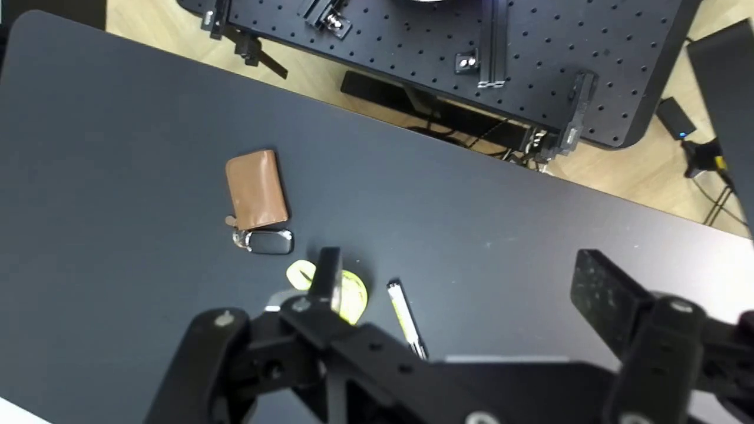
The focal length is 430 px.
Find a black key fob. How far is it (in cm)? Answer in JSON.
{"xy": [265, 242], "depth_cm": 66.2}
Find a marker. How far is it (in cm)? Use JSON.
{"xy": [396, 293], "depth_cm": 62.8}
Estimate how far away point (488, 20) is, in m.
0.546
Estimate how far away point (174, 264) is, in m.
0.708
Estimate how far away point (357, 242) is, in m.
0.650
